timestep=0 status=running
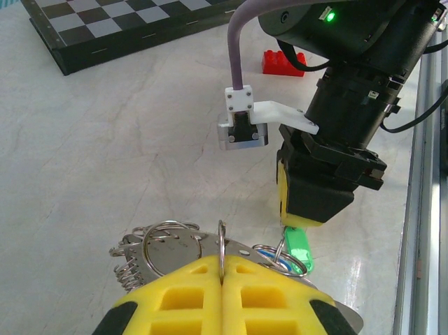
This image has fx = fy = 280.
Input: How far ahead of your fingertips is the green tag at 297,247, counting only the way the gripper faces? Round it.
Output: 13 cm
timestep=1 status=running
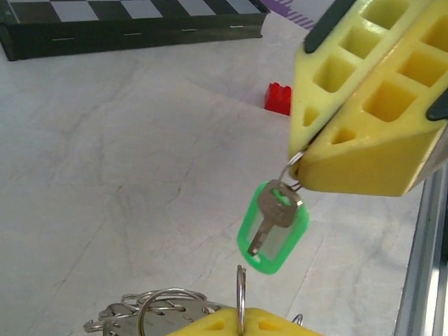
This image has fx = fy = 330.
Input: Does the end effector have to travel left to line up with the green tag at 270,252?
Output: no
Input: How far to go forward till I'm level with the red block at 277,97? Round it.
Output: 37 cm
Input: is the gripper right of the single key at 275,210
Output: no
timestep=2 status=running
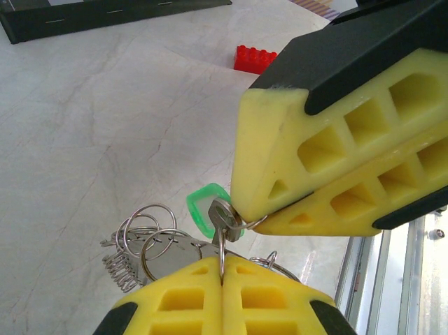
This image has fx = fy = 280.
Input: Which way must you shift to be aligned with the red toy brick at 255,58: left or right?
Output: right
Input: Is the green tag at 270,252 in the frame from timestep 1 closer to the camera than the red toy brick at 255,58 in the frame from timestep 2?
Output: yes
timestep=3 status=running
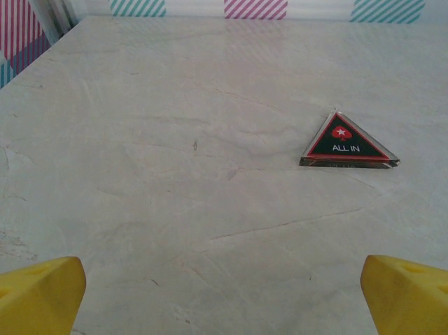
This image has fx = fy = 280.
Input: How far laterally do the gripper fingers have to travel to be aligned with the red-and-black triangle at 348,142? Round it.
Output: right: 10 cm
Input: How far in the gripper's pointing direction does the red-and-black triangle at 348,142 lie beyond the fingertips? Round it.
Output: 13 cm
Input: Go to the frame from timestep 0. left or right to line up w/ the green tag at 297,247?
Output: right
